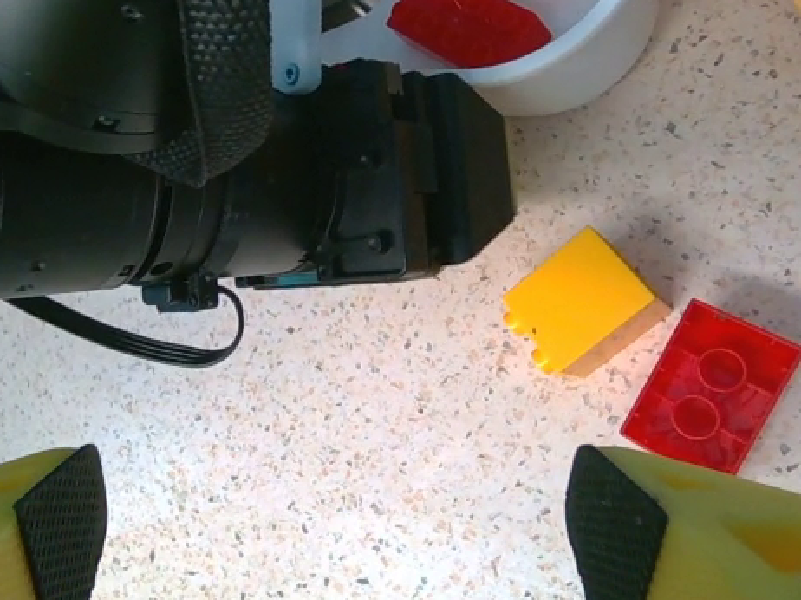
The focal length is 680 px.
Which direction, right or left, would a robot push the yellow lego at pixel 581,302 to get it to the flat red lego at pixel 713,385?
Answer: Right
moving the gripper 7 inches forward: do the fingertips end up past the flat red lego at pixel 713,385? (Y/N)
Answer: Y
